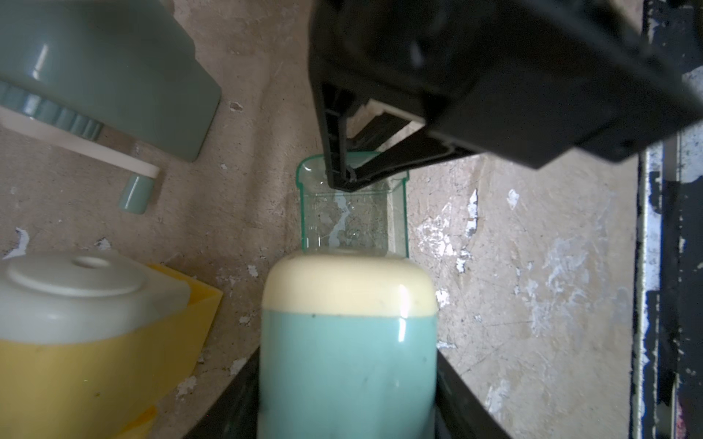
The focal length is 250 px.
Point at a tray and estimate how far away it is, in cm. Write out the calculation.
Position in the image: (354, 220)
Endpoints: (299, 202), (405, 208)
Size in pixels = sqrt((405 - 299)**2 + (208 - 202)**2) = 106 px
Actual size ~ 6.6 cm
Depth = focal length * actual size / size in pixels = 250 * 6.6 / 106 = 15.6 cm
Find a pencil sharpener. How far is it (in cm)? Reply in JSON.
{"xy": [350, 289], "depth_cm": 6.9}
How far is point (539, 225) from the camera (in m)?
0.146
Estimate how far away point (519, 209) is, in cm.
14.8
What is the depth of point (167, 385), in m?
0.122
